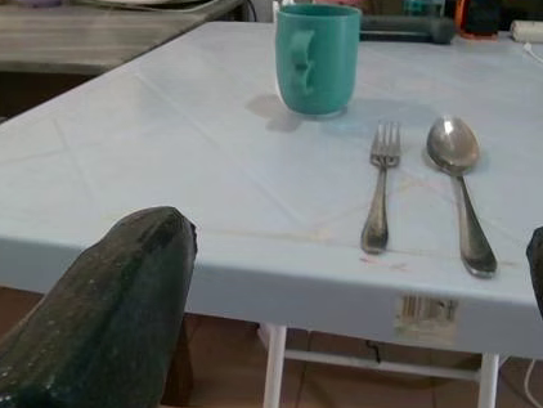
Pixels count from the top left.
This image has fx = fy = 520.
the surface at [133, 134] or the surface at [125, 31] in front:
the surface at [133, 134]
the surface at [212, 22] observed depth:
96 centimetres
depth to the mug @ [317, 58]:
45 centimetres
